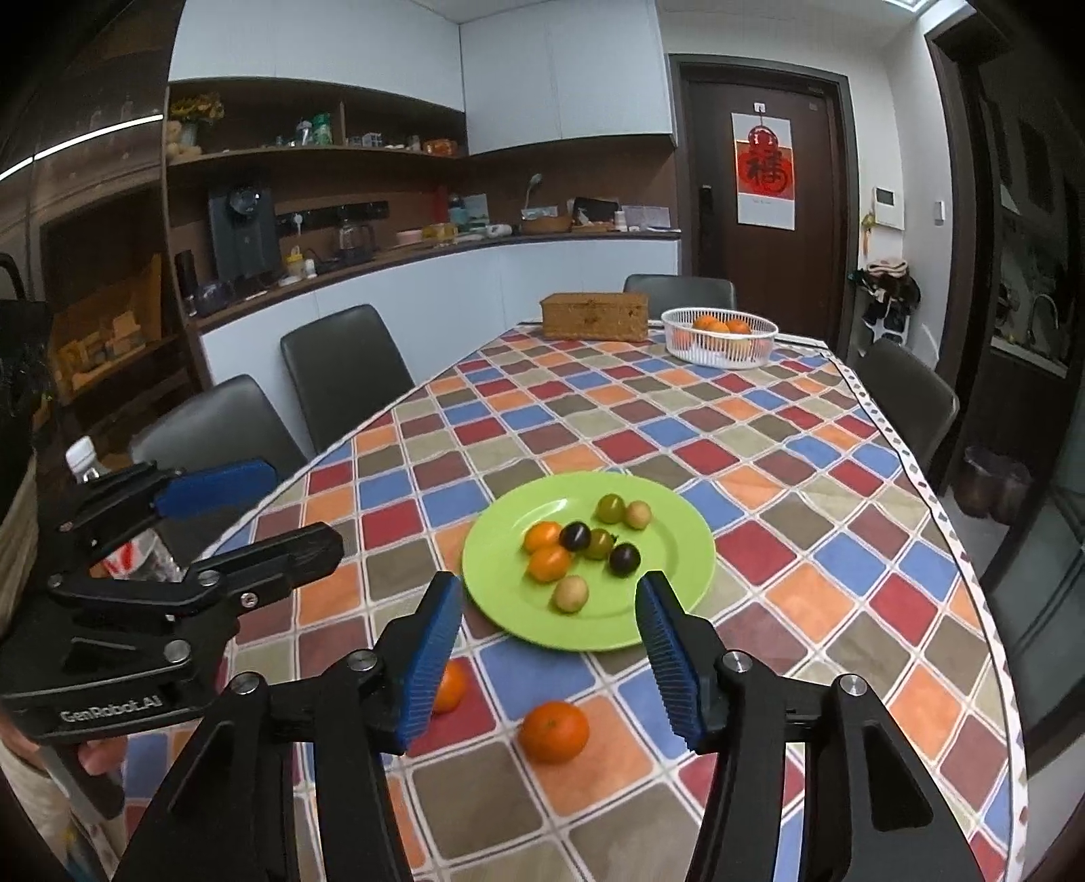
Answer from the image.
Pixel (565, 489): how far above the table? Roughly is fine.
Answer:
17mm.
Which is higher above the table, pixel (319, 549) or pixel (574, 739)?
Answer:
Pixel (319, 549).
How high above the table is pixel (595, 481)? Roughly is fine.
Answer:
19mm.
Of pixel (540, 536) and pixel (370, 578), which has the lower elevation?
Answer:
Pixel (370, 578).
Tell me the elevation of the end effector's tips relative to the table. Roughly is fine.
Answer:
166mm.
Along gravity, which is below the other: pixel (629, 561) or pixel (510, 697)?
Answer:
Pixel (510, 697).
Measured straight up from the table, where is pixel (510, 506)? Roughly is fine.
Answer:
18mm.
